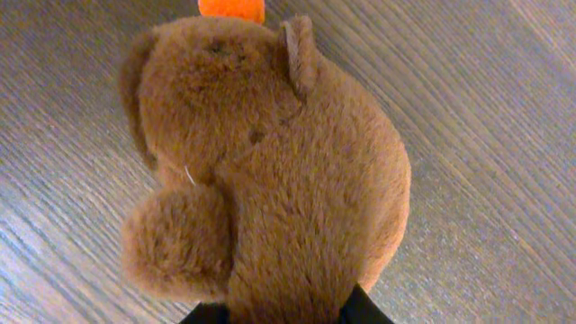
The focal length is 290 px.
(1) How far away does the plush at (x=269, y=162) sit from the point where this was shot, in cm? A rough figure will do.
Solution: 7 centimeters.
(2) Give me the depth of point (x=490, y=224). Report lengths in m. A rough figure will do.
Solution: That's 0.16 meters.
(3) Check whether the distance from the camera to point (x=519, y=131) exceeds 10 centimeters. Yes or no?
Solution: yes
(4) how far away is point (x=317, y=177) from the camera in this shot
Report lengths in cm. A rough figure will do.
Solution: 7 centimeters.
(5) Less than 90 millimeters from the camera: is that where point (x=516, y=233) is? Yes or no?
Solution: no
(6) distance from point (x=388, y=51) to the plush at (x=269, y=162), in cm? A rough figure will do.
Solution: roughly 12 centimeters
